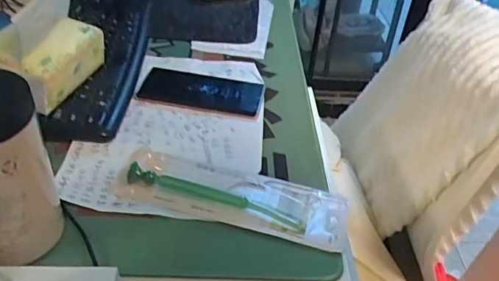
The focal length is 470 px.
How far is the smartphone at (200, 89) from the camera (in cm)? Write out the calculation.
Edge pixels: (143, 82), (260, 100)
Physical span parallel to the image plane ≈ 15.3 cm
Span in pixels = √((260 − 143)² + (100 − 82)²) = 118 px
Distance = focal length × physical span ÷ span in pixels = 470 × 15.3 ÷ 118 = 60.9 cm
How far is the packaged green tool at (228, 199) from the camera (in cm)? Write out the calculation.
Edge pixels: (122, 168), (345, 226)
Physical span parallel to the image plane ≈ 23.1 cm
Span in pixels = √((345 − 122)² + (226 − 168)²) = 230 px
Distance = focal length × physical span ÷ span in pixels = 470 × 23.1 ÷ 230 = 47.2 cm
